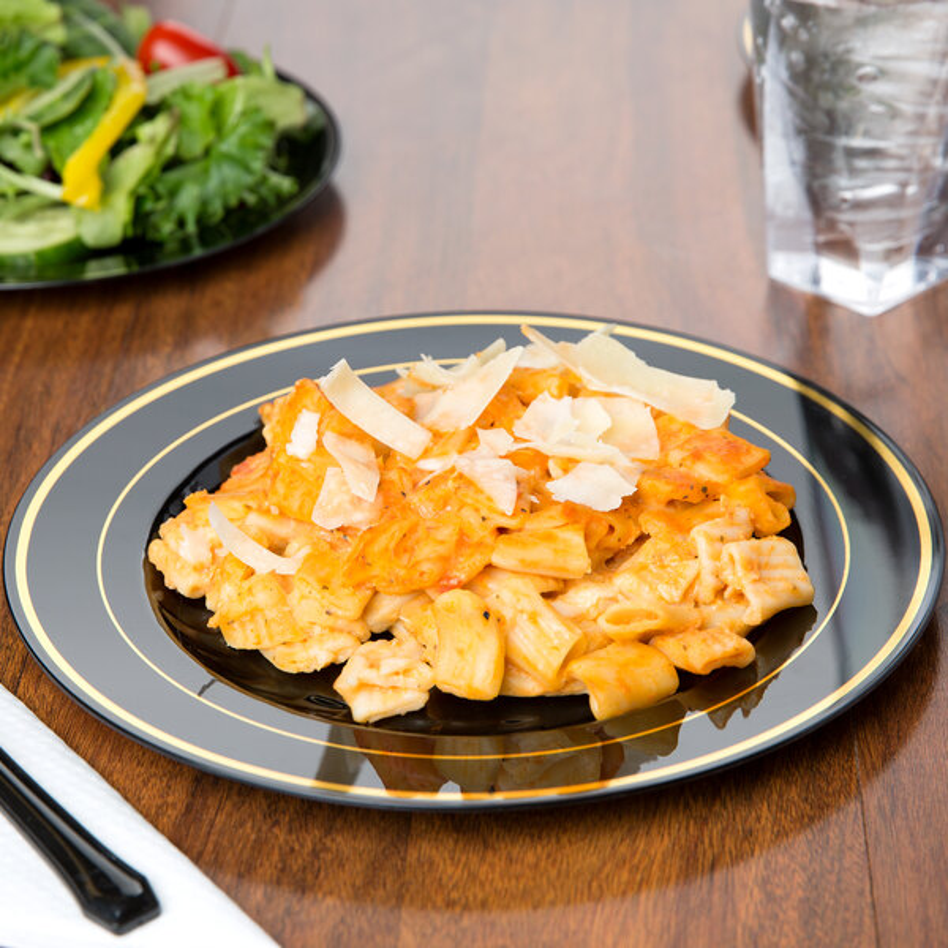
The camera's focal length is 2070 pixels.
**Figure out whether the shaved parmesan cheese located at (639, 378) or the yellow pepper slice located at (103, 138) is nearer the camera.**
The shaved parmesan cheese

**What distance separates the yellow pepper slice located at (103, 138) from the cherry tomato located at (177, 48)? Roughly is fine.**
0.09 m

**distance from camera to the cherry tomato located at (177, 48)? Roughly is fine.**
0.73 m

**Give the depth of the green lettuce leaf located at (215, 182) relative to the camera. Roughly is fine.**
0.66 m

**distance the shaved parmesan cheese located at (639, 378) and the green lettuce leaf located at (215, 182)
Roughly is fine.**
0.20 m

